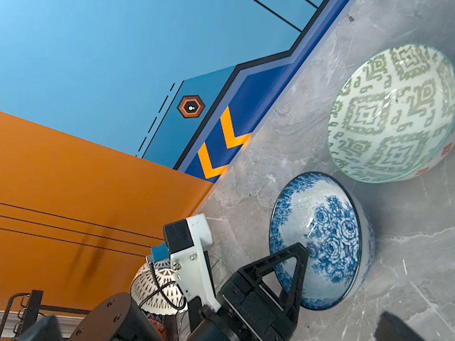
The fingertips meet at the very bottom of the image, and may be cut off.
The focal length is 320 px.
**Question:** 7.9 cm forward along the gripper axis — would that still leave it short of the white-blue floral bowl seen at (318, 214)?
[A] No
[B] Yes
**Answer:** B

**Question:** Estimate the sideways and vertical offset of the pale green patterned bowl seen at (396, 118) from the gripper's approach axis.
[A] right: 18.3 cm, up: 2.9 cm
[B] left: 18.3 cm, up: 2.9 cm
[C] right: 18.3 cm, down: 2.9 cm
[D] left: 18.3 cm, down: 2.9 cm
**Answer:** C

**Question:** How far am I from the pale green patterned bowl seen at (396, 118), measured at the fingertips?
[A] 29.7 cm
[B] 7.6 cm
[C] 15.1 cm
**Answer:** A

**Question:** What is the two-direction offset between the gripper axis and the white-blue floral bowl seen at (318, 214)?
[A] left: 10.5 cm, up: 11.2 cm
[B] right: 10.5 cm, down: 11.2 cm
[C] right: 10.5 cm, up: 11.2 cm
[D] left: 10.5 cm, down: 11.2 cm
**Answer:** B

